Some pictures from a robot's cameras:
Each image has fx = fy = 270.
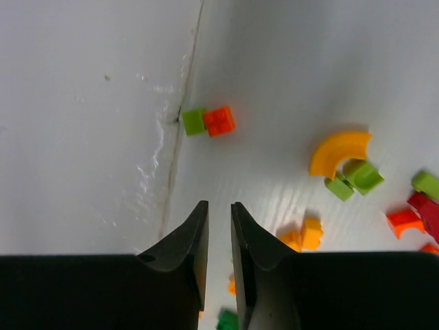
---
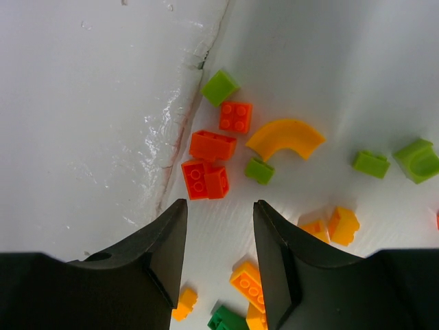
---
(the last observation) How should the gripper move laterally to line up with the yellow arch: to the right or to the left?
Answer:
right
